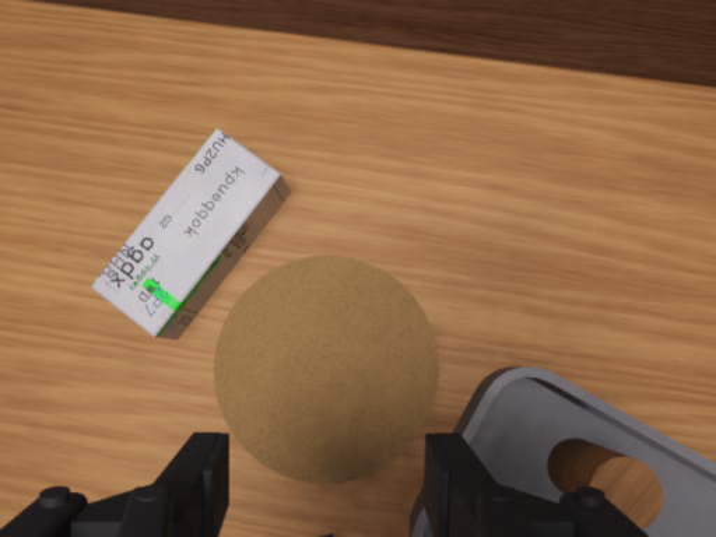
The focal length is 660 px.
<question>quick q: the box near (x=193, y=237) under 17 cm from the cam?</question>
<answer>no</answer>
